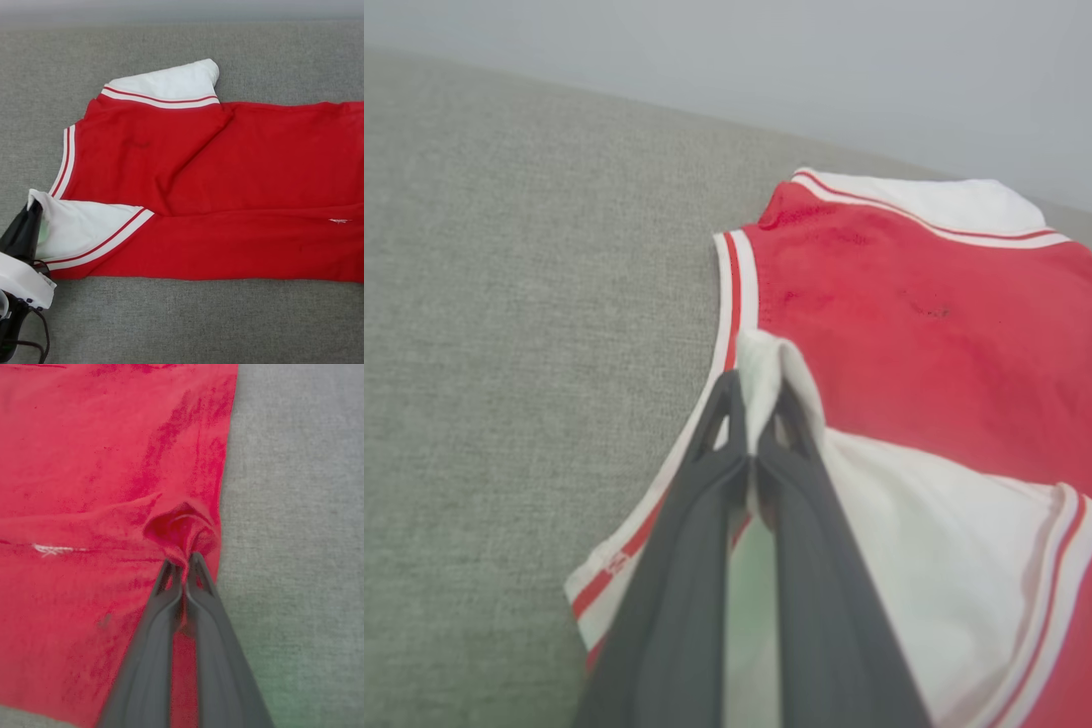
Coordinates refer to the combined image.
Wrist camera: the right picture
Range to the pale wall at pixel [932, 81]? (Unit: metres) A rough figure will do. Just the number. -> 0.46
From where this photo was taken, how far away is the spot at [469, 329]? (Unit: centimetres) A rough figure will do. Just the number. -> 17
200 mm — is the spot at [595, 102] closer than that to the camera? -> nope
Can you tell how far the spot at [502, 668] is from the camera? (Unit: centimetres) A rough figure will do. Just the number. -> 12
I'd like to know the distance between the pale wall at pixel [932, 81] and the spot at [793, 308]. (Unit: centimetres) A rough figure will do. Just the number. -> 41
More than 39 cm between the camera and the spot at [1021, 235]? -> nope
